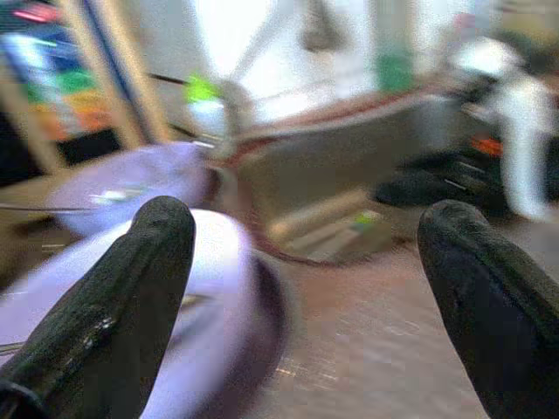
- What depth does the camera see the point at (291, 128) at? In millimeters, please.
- 557 millimeters.
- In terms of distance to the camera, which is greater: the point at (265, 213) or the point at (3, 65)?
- The point at (265, 213).
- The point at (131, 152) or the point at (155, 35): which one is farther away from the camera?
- The point at (155, 35).
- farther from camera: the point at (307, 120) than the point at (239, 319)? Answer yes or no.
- Yes.
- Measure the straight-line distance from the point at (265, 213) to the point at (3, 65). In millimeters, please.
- 339 millimeters.
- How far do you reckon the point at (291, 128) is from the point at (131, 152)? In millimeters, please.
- 252 millimeters.
